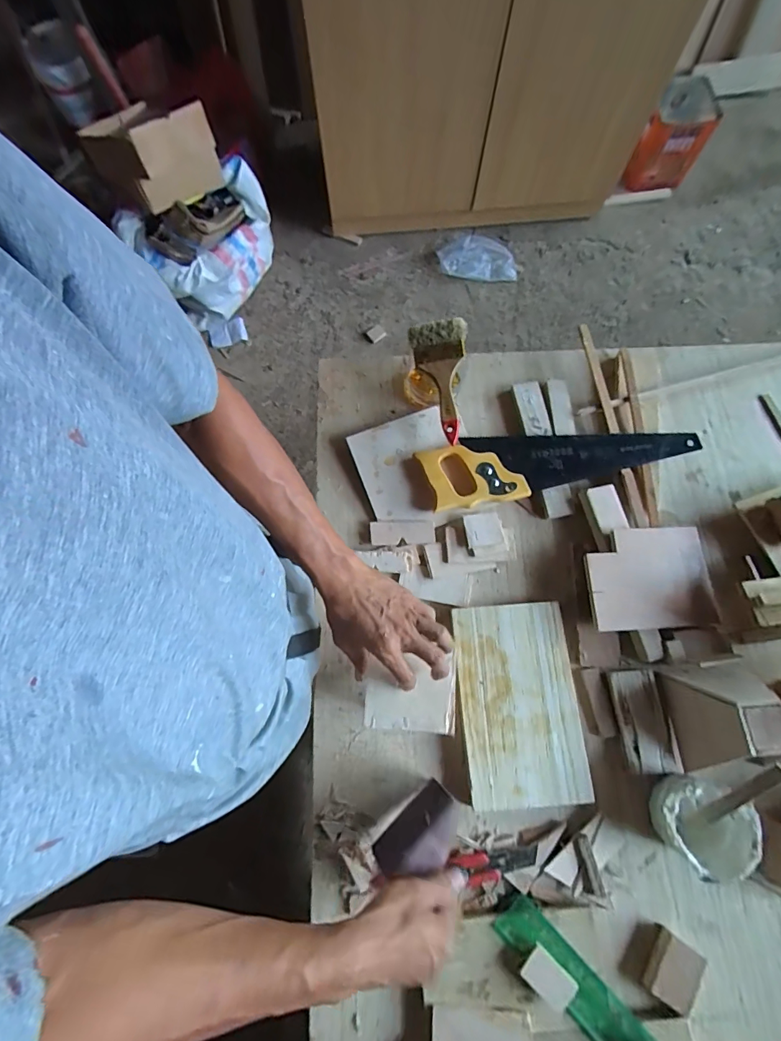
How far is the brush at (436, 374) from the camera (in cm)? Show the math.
Opposite edges: (459, 317), (449, 444)
Real span parallel to the image plane ≈ 18.4 cm
Span in pixels = √((459 − 449)² + (444 − 317)²) = 127 px
Focal length ≈ 430 px
Distance = focal length × real span ÷ span in pixels = 430 × 18.4 ÷ 127 = 62.3 cm
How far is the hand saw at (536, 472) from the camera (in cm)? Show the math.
Opposite edges: (426, 480), (696, 434)
Real span parallel to the image plane ≈ 40.2 cm
Span in pixels = √((696 − 426)² + (480 − 434)²) = 274 px
Distance = focal length × real span ÷ span in pixels = 430 × 40.2 ÷ 274 = 63.1 cm
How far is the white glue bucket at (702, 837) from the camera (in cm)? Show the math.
Opposite edges: (652, 826), (762, 826)
Real span parallel to the image plane ≈ 12.4 cm
Span in pixels = 762 − 652 = 110 px
Distance = focal length × real span ÷ span in pixels = 430 × 12.4 ÷ 110 = 48.5 cm
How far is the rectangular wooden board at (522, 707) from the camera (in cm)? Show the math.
Opposite edges: (507, 604), (534, 809)
Real span parallel to the image plane ≈ 25.5 cm
Span in pixels = √((534 − 507)² + (809 − 604)²) = 207 px
Distance = focal length × real span ÷ span in pixels = 430 × 25.5 ÷ 207 = 53.0 cm
